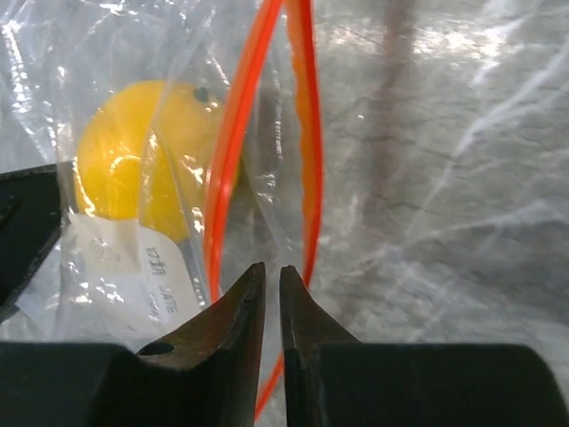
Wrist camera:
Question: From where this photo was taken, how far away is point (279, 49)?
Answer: 17.0 centimetres

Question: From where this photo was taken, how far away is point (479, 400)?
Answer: 3.1 centimetres

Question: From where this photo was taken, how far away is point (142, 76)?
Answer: 22.7 centimetres

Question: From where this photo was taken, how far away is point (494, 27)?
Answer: 12.7 centimetres

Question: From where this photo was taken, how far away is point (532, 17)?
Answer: 12.1 centimetres

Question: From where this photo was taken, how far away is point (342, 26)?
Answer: 15.5 centimetres

